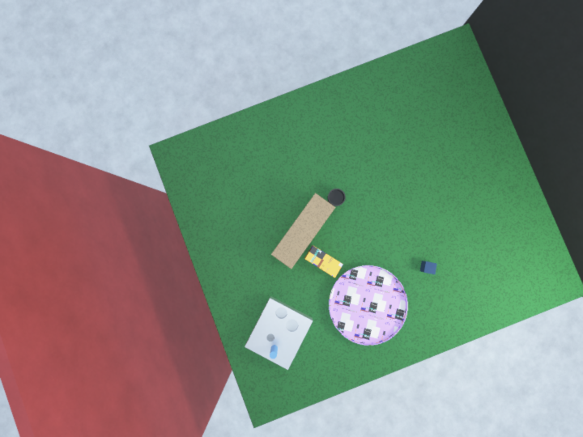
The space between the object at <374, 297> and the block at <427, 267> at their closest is 6 centimetres.
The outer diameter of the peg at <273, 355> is 2 centimetres.
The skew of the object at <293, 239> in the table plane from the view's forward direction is 38°.
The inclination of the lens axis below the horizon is 87°.
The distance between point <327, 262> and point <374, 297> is 16 centimetres.
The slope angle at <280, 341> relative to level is 1°.
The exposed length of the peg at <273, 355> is 5 centimetres.
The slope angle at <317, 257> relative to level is 0°.
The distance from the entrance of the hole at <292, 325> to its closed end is 1 centimetre.
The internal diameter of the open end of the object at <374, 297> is 21 centimetres.
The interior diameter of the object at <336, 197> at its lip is 4 centimetres.
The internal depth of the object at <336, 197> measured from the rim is 2 centimetres.
